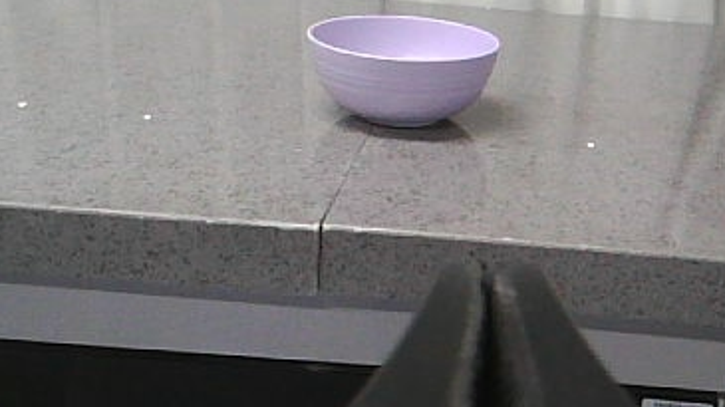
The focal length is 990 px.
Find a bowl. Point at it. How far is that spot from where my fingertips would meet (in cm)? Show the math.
Where the fingertips would meet: at (493, 337), depth ≈ 12.0 cm
Bowl: at (398, 70), depth ≈ 63.1 cm
Ahead = object depth - fingertip depth = 63.1 - 12.0 = 51.1 cm
Right of the fingertips ≈ -6.0 cm
Down from the fingertips ≈ -4.2 cm
Distance = √(ahead² + right² + down²) = √(51.1² + (-6.0)² + (-4.2)²) = 51.6 cm
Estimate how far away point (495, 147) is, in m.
0.66
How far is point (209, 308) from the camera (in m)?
0.54
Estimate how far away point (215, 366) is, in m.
0.56
